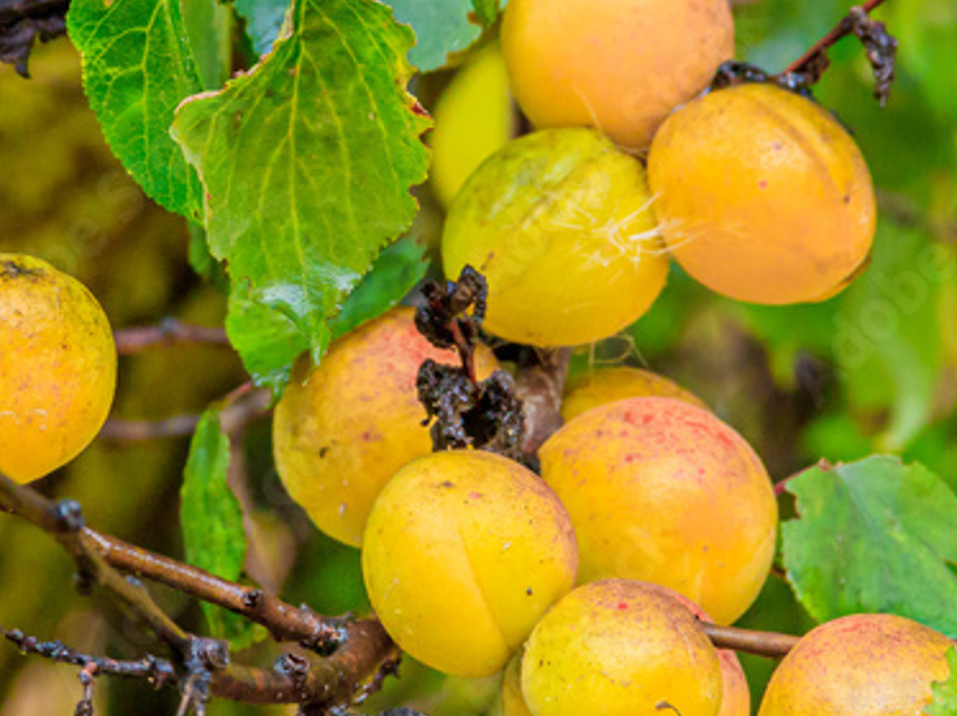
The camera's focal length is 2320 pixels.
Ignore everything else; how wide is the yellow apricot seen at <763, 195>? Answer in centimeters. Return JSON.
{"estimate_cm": 3.2}
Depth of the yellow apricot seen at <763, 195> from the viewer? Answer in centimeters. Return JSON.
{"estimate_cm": 29.5}
